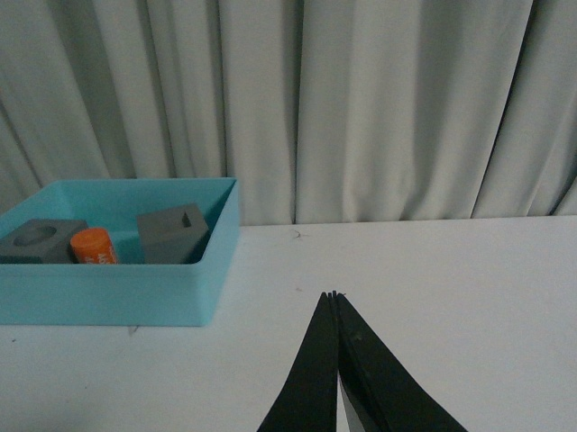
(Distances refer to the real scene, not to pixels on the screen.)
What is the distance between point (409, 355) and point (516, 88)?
404 mm

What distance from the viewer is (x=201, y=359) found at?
40.4 centimetres

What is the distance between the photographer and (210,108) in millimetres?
530

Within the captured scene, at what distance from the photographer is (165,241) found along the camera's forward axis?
1.527ft

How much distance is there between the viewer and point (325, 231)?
62.5 centimetres

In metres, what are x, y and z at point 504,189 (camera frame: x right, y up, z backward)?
(0.366, 0.053, -0.606)

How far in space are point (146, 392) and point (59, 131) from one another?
0.42 metres

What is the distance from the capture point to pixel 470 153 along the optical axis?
1.857 feet

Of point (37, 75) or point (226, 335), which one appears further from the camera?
point (37, 75)

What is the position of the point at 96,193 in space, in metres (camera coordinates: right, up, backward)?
(-0.325, 0.045, -0.604)

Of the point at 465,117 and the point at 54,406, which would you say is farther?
the point at 465,117

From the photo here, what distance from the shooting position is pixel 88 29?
489mm

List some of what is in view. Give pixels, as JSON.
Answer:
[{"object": "box", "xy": [118, 298]}]

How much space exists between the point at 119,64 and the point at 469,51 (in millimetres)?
474

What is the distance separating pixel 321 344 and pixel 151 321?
41.5cm

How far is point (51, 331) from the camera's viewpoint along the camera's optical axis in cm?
44.5

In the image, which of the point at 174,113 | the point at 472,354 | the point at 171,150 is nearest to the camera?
the point at 472,354

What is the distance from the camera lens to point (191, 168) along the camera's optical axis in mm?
586
